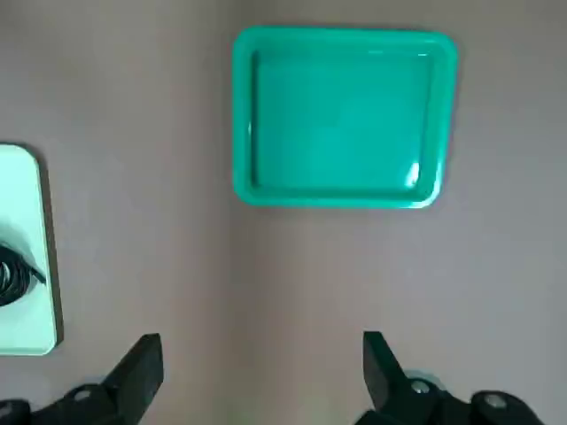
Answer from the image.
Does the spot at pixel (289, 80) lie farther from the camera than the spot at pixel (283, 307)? no
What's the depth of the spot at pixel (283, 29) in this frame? Roughly 49.2 centimetres.
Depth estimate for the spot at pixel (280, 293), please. Its depth is about 61.6 centimetres.
